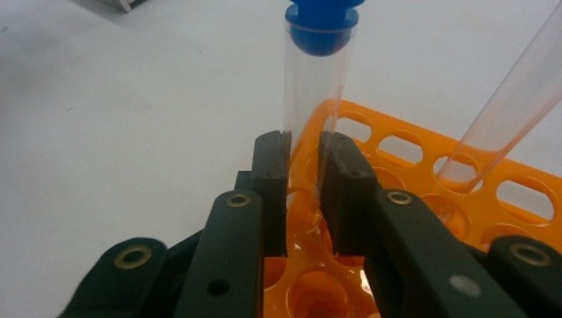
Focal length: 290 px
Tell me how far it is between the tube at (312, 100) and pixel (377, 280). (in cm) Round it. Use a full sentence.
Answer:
The tube at (312, 100) and pixel (377, 280) sit about 5cm from each other.
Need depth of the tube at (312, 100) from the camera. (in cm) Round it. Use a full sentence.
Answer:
The distance from the camera to the tube at (312, 100) is 7cm.
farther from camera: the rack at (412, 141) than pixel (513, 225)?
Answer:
Yes
